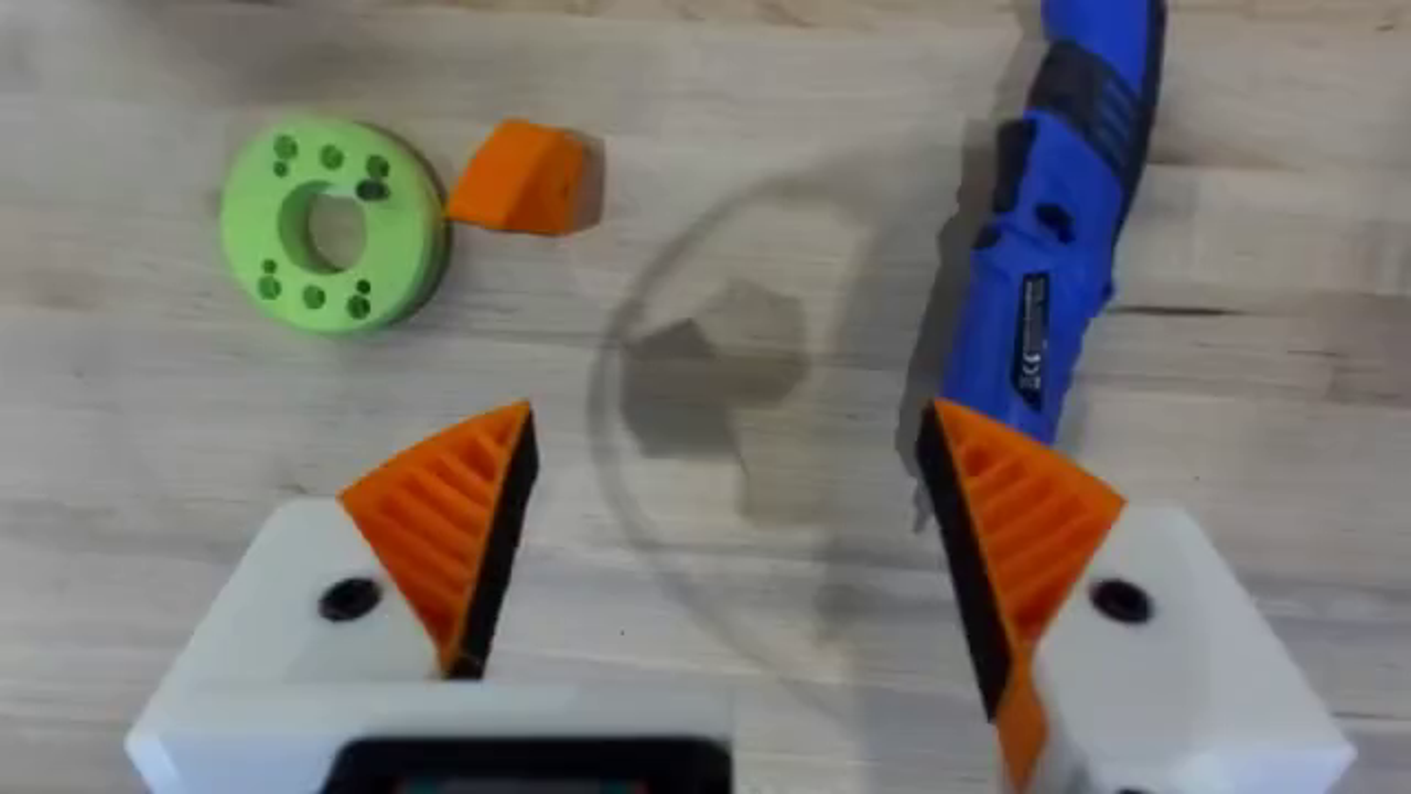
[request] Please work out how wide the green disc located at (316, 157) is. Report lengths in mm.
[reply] I'd say 91 millimeters.
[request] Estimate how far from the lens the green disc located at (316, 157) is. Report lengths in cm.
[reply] About 32.5 centimeters from the camera.
